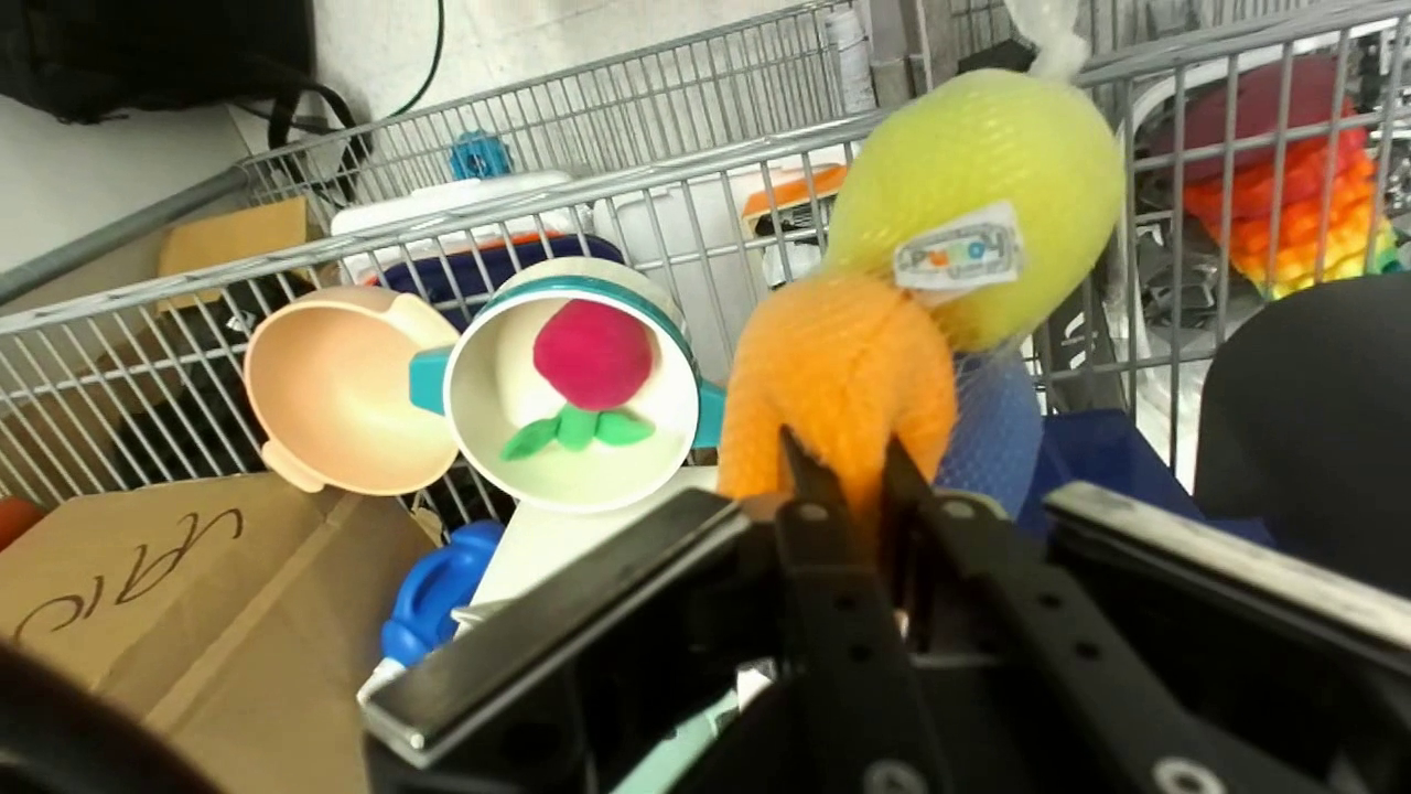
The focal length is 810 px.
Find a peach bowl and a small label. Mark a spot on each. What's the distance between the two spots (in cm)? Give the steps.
Peach bowl: pixel (341, 397), depth ~ 47.6 cm
Small label: pixel (960, 254), depth ~ 16.7 cm
Difference across the image ~ 26.8 cm
Depth difference = 47.6 - 16.7 = 30.9 cm
Straight-line distance = sqrt(difference across the image**2 + depth difference**2) = sqrt(26.8**2 + 30.9**2) = 40.9 cm
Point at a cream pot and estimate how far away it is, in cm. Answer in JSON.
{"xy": [517, 475], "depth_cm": 43.0}
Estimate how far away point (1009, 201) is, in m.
0.17
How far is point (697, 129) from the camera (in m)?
1.04
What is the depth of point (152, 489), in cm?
55.2
